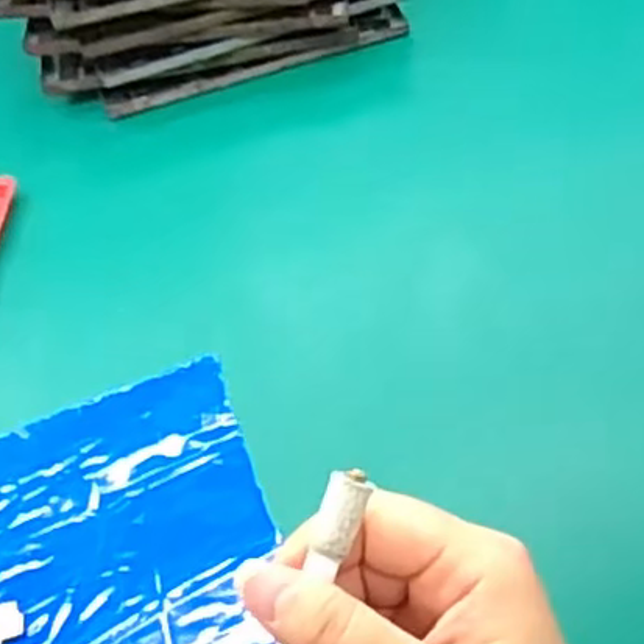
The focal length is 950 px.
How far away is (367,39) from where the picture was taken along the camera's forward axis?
23.21 inches

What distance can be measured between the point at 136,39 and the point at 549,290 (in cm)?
26.6

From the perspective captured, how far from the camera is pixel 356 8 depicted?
58.0 centimetres

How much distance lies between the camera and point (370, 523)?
242 millimetres

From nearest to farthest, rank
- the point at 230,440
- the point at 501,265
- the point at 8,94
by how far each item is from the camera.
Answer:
the point at 230,440
the point at 501,265
the point at 8,94

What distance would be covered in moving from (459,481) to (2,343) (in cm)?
23.1

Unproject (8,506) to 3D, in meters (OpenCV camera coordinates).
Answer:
(-0.129, 0.078, 0.415)

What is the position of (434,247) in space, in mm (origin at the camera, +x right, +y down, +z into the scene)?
(58, -37, 487)

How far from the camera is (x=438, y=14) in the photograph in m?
0.596

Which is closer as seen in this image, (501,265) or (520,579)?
(520,579)

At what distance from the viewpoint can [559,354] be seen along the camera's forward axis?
435mm

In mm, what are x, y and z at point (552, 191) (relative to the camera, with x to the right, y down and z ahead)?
(126, -71, 520)

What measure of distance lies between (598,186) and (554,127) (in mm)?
54

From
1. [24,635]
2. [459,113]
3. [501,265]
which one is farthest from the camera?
[459,113]

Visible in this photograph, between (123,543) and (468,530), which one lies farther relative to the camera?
(123,543)

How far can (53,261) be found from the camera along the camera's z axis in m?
0.513

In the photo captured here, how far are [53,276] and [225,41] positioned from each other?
0.167 meters

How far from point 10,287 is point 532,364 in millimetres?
261

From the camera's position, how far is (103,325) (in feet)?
1.572

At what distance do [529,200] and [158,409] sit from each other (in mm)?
226

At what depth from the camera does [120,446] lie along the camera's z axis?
16.80 inches

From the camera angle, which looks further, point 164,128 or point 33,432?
point 164,128

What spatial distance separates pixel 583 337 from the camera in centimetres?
43.8
